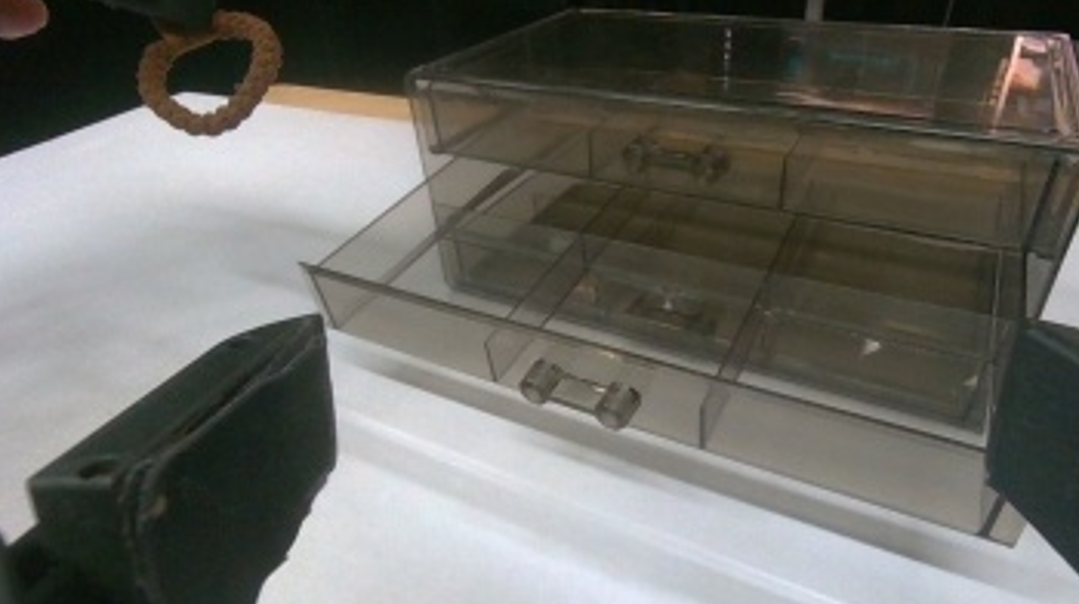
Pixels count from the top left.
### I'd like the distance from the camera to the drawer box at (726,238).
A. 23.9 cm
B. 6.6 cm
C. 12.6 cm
A

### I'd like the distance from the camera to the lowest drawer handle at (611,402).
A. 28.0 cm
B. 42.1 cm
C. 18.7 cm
C

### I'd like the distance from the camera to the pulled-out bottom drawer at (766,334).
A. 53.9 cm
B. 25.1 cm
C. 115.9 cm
B

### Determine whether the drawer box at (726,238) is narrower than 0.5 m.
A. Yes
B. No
A

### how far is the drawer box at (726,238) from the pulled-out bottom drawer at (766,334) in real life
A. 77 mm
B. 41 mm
B

